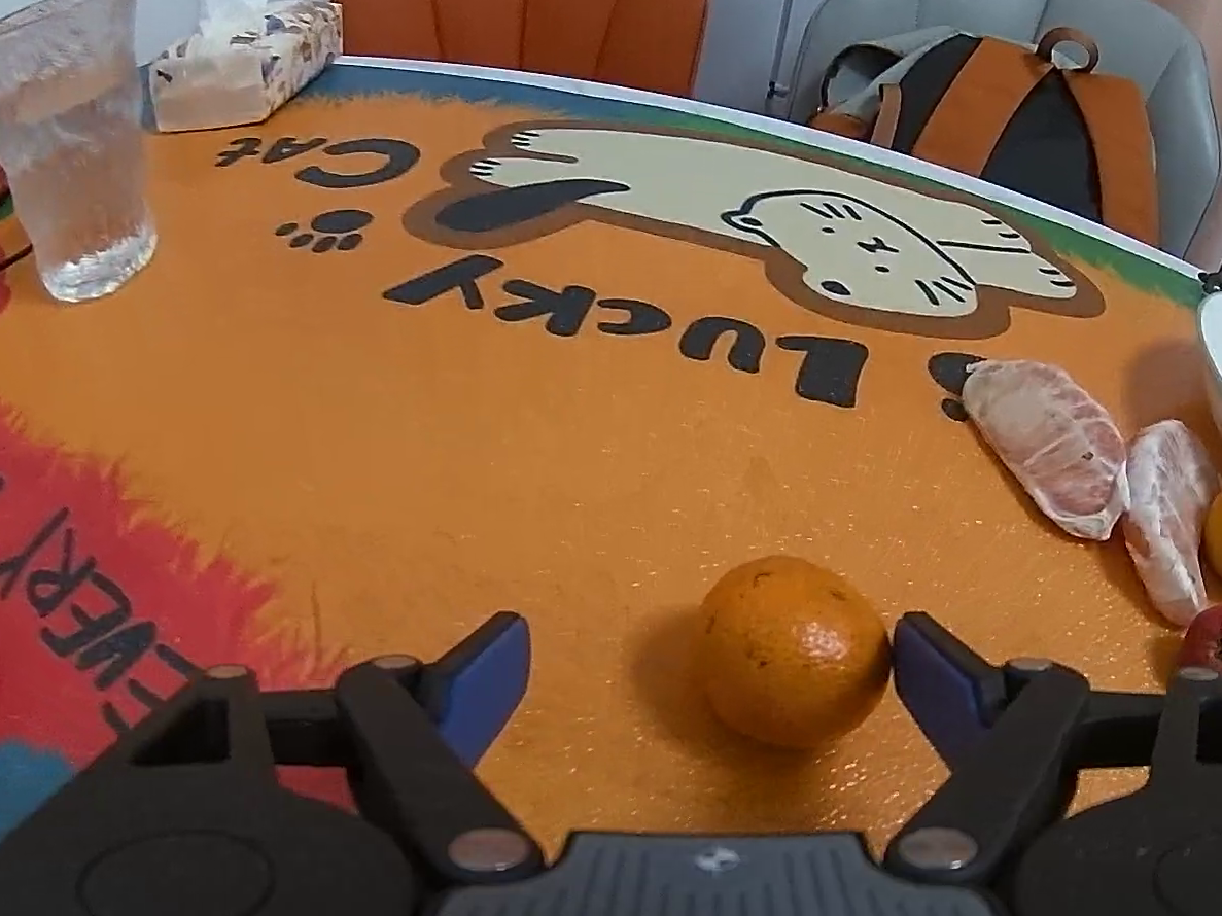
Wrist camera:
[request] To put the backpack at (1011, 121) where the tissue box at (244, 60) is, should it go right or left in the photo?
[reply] left
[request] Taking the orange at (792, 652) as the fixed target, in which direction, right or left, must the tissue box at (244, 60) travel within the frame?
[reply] right
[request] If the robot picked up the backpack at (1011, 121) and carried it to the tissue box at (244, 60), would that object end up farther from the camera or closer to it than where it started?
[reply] closer
